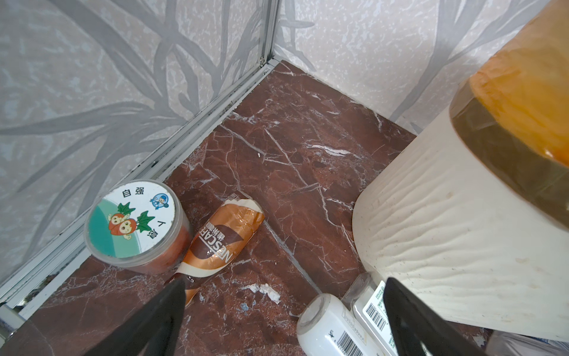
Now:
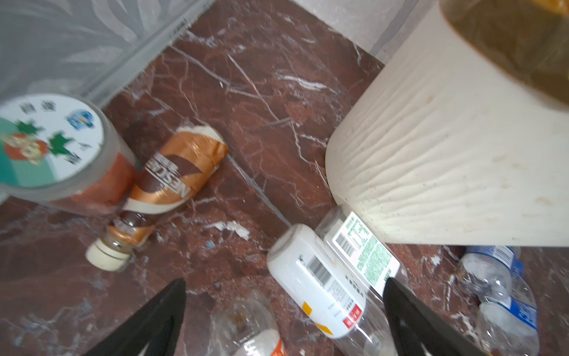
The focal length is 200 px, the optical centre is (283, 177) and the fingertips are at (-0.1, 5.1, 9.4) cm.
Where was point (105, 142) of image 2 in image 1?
[175, 218]
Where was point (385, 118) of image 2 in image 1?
[409, 201]
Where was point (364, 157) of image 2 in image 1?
[392, 232]
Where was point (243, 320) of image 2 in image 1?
out of view
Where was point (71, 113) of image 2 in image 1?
[154, 196]
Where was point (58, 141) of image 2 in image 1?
[144, 220]
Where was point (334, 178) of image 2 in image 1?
[361, 244]
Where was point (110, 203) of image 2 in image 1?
[167, 264]
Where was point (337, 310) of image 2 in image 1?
out of view
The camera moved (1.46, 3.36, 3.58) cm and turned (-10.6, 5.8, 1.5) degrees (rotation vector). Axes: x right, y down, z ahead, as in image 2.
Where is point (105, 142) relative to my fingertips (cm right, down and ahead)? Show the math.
Same point in image 1: (175, 218)
Lens distortion: small
With the camera's turn undone = (175, 218) rotated by (10.6, -5.8, -1.5) degrees = (151, 185)
Shift in x = 151 - 105 = 46 px
Pixels from centre = 151 - 283 = -132 px
Depth = (focal length * move right - pixels from centre * move ahead) / shift = (200 * 1.46 - (-132) * 3.58) / 46 = (292 - (-472.56)) / 46 = 764.56 / 46 = 16.6 cm
Right of the camera ≈ -14.8 cm
Down from the camera ≈ -2.7 cm
Offset = (right, down, depth) - fingertips = (-14.8, -2.7, 16.6) - (-0.1, 5.1, 9.4) = (-14.7, -7.8, 7.2) cm
Between the fingers? no
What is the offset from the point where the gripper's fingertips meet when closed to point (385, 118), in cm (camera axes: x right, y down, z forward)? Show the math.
Same point in image 1: (409, 201)
Lens distortion: small, but non-square pixels can throw off triangulation
Depth ≈ 20.3 cm
Right of the camera ≈ 10.4 cm
Down from the camera ≈ -5.6 cm
Offset = (right, down, depth) - fingertips = (10.4, -5.6, 20.3) - (-0.1, 5.1, 9.4) = (10.5, -10.7, 10.9) cm
Between the fingers? no
